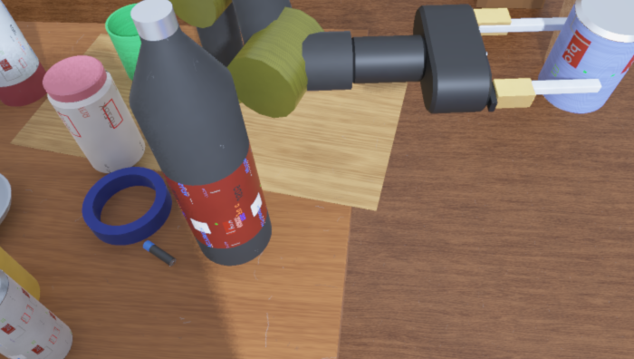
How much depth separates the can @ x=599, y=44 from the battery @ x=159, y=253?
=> about 14.8 centimeters
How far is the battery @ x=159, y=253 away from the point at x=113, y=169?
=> about 15.1 centimeters
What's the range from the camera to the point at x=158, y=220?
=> about 63.3 centimeters
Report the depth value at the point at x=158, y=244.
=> about 62.9 centimeters
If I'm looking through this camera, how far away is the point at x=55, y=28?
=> about 90.8 centimeters
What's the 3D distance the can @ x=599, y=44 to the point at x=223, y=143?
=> about 34.9 centimeters
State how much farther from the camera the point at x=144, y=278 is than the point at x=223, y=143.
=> about 14.8 centimeters
